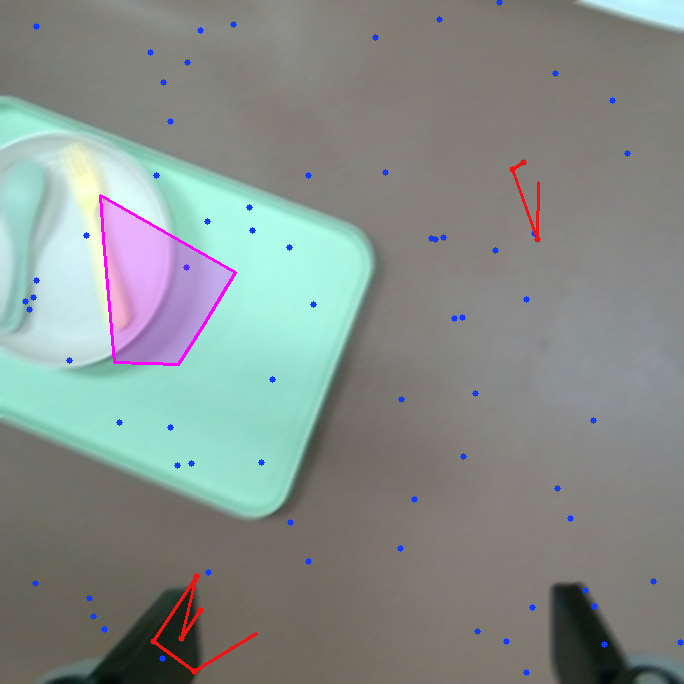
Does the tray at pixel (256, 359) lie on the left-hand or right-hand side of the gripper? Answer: left
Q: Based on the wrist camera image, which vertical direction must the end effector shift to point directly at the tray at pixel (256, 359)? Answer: up
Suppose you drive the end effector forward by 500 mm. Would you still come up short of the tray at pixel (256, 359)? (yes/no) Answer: no
